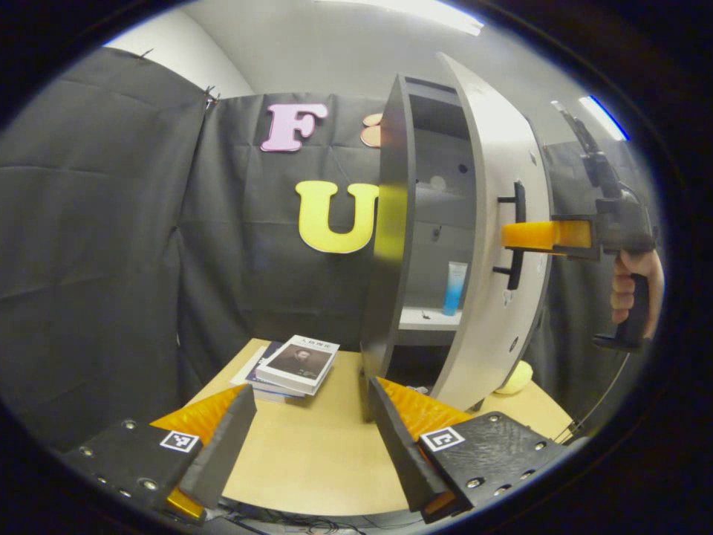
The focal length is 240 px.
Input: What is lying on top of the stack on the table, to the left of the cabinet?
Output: A thick book
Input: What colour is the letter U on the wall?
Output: Yellow
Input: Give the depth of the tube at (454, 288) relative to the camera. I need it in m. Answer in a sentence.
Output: The camera depth at the tube at (454, 288) is 0.525 meters.
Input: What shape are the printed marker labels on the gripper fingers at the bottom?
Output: Square
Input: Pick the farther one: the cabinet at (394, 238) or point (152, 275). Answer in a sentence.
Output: Of the cabinet at (394, 238) and point (152, 275), the one sitting further away is point (152, 275).
